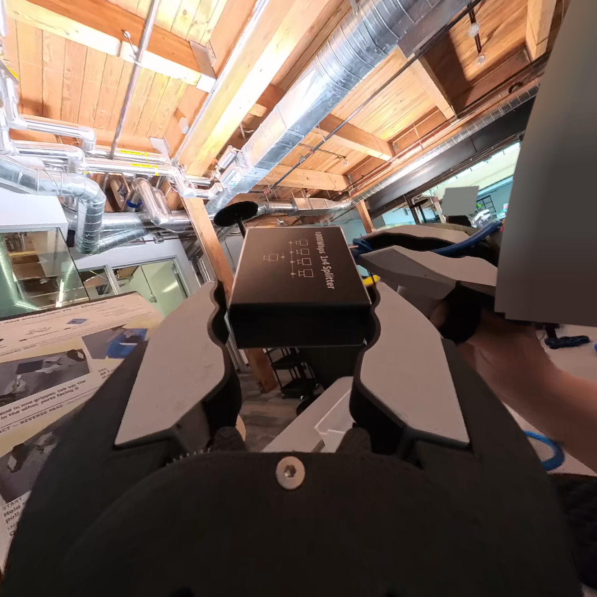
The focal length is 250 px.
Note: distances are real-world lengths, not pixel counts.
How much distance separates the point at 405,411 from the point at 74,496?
7.5 cm

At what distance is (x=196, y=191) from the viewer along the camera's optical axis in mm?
2958

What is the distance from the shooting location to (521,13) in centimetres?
338.4

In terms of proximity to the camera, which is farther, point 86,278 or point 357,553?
point 86,278

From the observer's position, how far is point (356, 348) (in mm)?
1299

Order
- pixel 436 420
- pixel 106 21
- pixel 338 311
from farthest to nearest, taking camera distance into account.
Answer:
pixel 106 21, pixel 338 311, pixel 436 420

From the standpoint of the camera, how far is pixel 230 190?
325.8 centimetres

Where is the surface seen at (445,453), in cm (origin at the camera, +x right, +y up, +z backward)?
(3.3, -3.5, -5.7)

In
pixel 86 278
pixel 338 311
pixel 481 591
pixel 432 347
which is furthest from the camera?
pixel 86 278

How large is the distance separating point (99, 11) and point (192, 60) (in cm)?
64.8

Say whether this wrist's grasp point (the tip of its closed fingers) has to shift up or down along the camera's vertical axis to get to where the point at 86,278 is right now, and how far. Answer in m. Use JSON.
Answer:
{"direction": "up", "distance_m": 0.293}

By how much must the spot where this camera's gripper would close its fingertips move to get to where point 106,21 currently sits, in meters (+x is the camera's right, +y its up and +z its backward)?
(-1.313, 1.885, -1.572)

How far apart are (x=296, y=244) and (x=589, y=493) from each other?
0.448m

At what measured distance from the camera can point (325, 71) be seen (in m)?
2.064

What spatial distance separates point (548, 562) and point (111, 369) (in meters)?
0.537

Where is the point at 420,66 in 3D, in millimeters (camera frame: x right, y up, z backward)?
(1495, 2832, -3060)

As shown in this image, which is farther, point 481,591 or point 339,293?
point 339,293

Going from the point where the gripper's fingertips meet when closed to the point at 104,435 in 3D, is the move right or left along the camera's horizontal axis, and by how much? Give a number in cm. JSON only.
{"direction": "left", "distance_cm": 4.6}

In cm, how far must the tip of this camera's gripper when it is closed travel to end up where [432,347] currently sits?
7.9

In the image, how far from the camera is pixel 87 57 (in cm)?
202.6

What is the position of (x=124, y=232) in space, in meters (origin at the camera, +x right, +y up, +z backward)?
(-2.293, 0.873, -3.296)

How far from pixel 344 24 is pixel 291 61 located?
3.740 ft

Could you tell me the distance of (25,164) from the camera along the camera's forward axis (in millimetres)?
2005

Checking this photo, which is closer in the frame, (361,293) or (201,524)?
(201,524)

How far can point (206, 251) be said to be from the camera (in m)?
3.216

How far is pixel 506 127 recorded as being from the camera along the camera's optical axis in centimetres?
467.6

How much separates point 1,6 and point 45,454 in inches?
91.48
